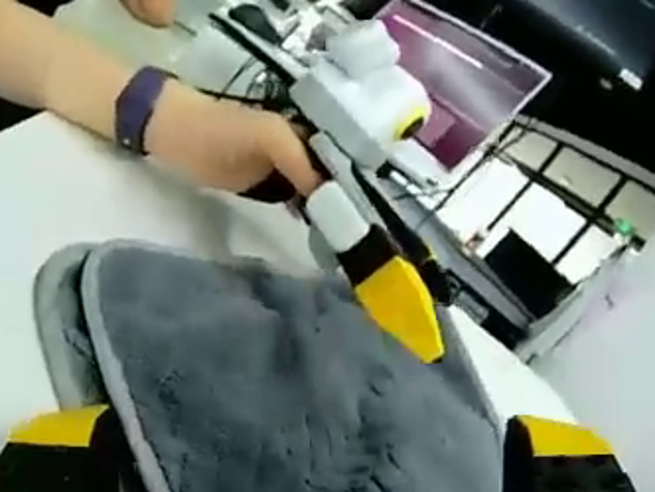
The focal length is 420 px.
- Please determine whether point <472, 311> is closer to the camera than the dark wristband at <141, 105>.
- no
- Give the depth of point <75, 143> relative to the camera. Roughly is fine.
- about 234 millimetres
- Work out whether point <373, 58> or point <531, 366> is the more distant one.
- point <531, 366>
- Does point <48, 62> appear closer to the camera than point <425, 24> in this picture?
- yes
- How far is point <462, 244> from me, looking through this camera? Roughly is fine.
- about 2487 millimetres
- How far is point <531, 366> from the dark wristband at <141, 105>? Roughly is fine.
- about 2880 millimetres
